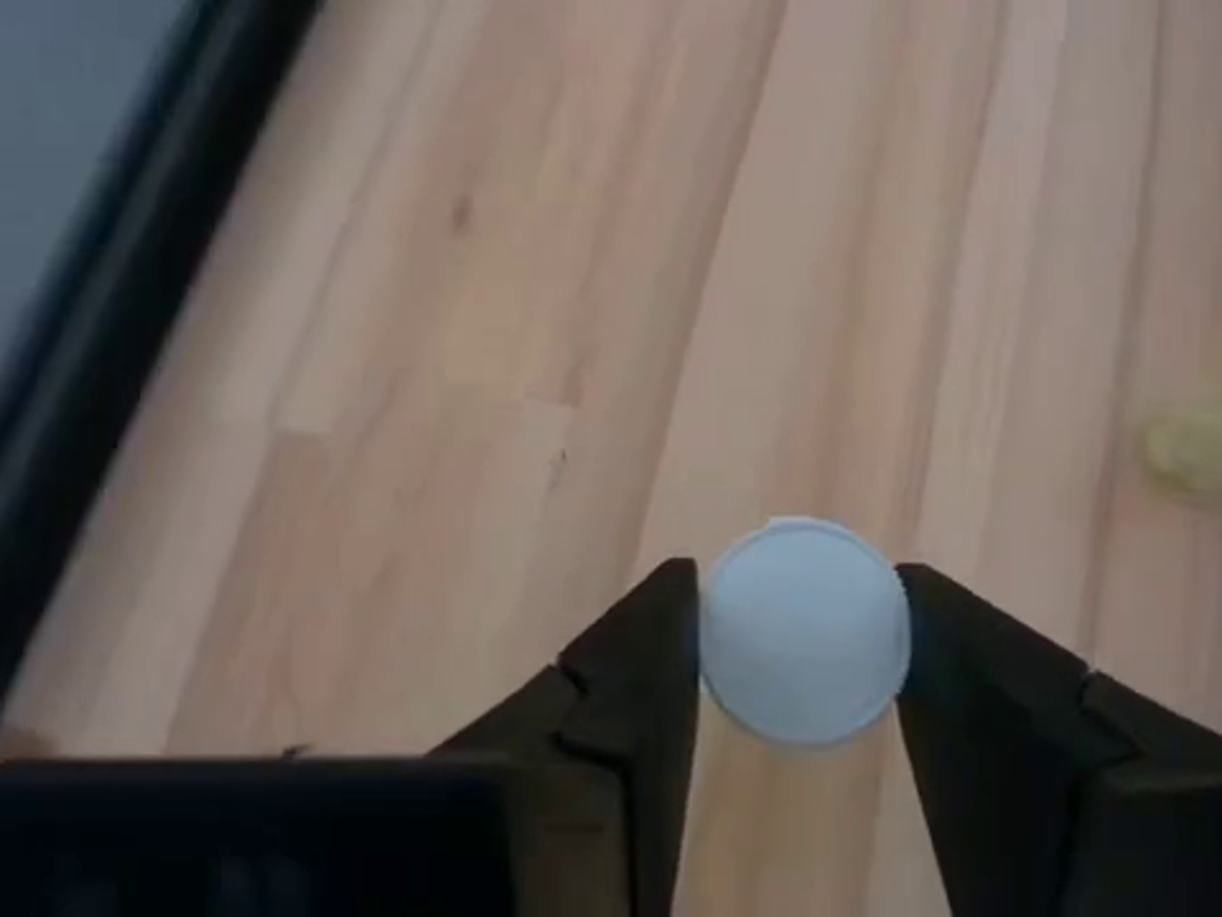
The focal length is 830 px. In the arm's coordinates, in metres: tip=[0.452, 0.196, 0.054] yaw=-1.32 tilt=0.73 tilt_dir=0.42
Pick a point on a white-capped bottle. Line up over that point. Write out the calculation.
White-capped bottle: pixel (803, 632)
Going straight down, the gripper lands at: (809, 611)
Offset right in the picture ≈ 0.000 m
Offset up in the picture ≈ -0.005 m
Picture right, in the arm's axes = (cos(yaw), sin(yaw)) = (cos(-1.32), sin(-1.32)) = (0.248, -0.969)
Picture up, in the arm's axes = (-sin(yaw), cos(yaw)) = (0.969, 0.248)
Move = offset right * picture right + offset up * picture up = 0.000 * (0.248, -0.969) + (-0.005) * (0.969, 0.248) = (-0.005, -0.001) m
Goal = tip + move = (0.452, 0.196) + (-0.005, -0.001) = (0.447, 0.195) m
Distance to move = sqrt((-0.005)^2 + (-0.001)^2) = 0.005 m
Lined up before the move (within 0.02 m)? 0.005 < 0.02, so yes
